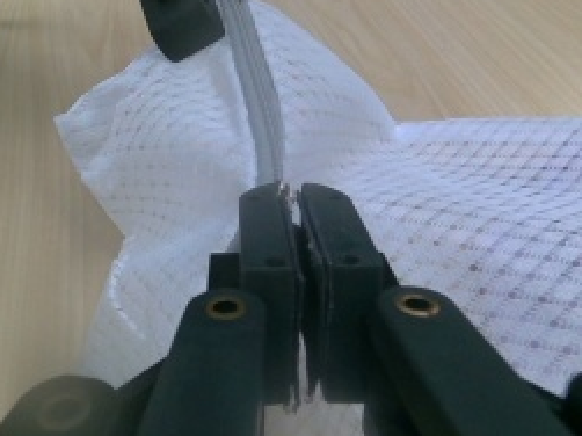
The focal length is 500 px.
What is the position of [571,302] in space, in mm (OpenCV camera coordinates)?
(92, 28, 176)

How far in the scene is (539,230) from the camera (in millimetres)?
191

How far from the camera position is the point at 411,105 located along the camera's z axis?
297 millimetres

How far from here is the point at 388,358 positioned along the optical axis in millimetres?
68

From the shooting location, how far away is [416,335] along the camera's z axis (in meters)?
0.067

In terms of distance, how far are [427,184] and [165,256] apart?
0.112m

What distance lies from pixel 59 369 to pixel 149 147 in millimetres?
87

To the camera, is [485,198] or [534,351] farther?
[485,198]

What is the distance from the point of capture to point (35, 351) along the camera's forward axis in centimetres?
17.3

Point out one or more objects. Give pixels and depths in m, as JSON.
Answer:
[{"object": "zipper", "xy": [258, 110], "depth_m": 0.134}]

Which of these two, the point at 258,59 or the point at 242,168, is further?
the point at 258,59

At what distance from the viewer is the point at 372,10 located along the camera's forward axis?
37.3 centimetres

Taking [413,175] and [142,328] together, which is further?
[413,175]

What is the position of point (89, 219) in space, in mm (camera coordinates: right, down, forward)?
(-89, 1, 215)

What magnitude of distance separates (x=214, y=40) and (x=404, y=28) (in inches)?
9.47

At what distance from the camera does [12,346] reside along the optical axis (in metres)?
0.173

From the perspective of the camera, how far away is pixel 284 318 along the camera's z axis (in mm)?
79

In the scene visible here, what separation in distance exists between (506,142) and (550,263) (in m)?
0.073
